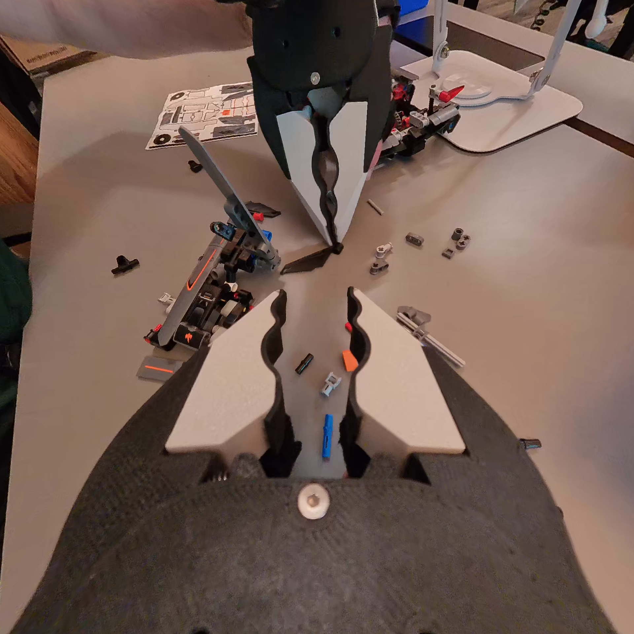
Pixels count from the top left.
Between the grey connector @ (331, 383) and the white stand @ (497, 99), the nearer to the camera turns out to be the grey connector.
Comparing how far the blue pin @ (327, 436) and the black panel @ (305, 262) are from the camera, the farther is the black panel.
The range from the camera to the black pin @ (304, 363) is 19 cm.
In camera coordinates, the sticker sheet @ (209, 113) has a depth of 39 cm.
From the lens, point (549, 88) is about 33 cm away.
